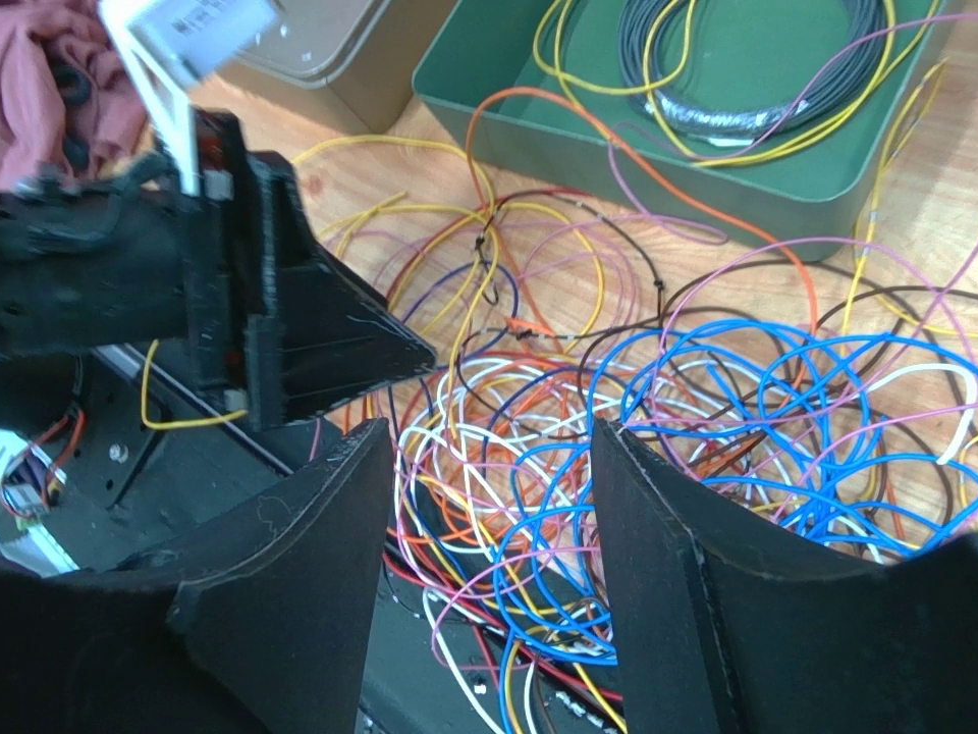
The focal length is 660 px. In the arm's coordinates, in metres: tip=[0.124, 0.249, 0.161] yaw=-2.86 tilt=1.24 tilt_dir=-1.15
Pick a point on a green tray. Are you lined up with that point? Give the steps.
Green tray: at (764, 39)
Spot straight below the gripper: (627, 509)
Error right in the image ≈ 0.084 m
Error up in the image ≈ 0.217 m
Image right, in the arm's axes = (cos(yaw), sin(yaw)) = (cos(-2.86), sin(-2.86)) = (-0.961, -0.278)
Image up, in the arm's axes = (-sin(yaw), cos(yaw)) = (0.278, -0.961)
Move = error right × image right + error up × image up = 0.084 × (-0.961, -0.278) + 0.217 × (0.278, -0.961) = (-0.020, -0.232) m
New position = tip + move = (0.124, 0.249) + (-0.020, -0.232) = (0.104, 0.017) m
Distance to move = √((-0.020)² + (-0.232)²) = 0.233 m
Lined up (within 0.02 m)? 0.233 ≥ 0.02, so no
